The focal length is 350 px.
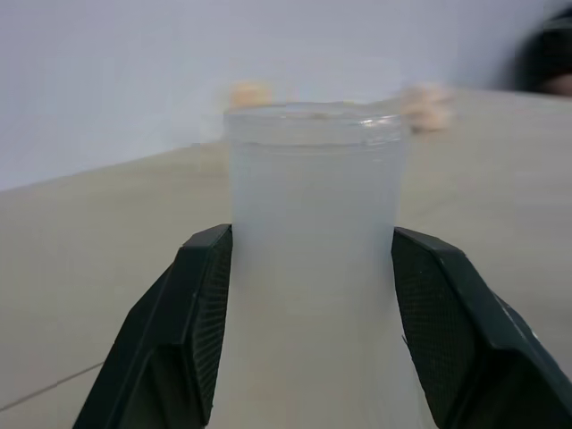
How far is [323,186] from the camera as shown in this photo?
3.33 inches

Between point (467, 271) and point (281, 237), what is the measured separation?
0.043 m

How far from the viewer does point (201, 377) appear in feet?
0.211

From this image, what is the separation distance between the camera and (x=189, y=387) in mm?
62

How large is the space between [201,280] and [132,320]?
0.54 inches

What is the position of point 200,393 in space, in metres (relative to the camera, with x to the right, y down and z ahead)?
(-0.016, 0.033, 0.064)

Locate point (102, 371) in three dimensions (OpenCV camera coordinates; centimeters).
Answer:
(-3.0, 2.6, 5.8)

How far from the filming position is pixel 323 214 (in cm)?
8.9

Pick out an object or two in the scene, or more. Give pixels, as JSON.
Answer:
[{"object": "colourless see-through conical bottle", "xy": [314, 224]}]

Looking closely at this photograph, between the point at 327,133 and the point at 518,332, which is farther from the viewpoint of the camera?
the point at 327,133

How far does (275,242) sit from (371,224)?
2.5cm

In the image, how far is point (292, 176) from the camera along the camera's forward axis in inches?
3.30

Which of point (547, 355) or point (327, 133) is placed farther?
point (327, 133)

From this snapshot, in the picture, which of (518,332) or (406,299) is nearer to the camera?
(518,332)

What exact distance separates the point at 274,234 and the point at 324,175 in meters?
0.020

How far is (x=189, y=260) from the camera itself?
0.232ft

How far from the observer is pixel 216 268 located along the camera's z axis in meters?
0.075

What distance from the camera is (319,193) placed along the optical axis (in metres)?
0.086
